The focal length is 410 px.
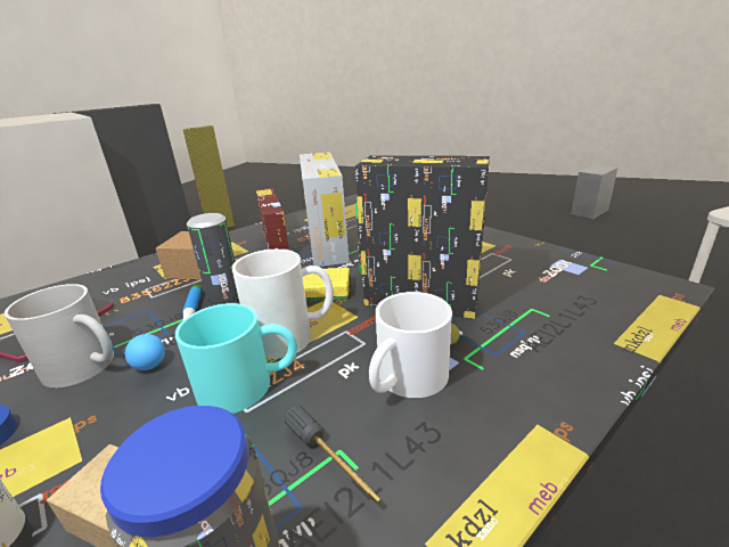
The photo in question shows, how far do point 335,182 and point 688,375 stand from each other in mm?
1318

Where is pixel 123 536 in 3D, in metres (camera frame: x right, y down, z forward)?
(-0.115, 0.125, 0.193)

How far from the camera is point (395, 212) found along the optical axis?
51.6 centimetres

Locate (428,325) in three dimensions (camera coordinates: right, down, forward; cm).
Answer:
(7.4, 6.0, 46.8)

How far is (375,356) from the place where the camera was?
0.385 meters

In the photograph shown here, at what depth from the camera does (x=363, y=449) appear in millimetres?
373

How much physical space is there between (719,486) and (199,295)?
1.226m

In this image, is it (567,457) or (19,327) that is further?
(19,327)

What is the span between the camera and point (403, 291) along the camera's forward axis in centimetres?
56.5

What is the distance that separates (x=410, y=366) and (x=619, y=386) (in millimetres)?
222

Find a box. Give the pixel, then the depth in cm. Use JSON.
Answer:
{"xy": [423, 227], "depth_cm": 51.4}

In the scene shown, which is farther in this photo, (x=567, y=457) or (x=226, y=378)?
(x=226, y=378)

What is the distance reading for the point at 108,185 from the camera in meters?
1.493

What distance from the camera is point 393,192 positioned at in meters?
0.505

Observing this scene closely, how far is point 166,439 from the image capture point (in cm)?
22.1

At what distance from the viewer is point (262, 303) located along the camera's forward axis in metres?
0.462

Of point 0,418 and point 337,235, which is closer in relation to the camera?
point 0,418

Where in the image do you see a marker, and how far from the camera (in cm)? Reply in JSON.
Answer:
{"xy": [193, 301], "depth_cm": 60.2}

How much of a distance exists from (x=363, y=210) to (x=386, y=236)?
0.046m
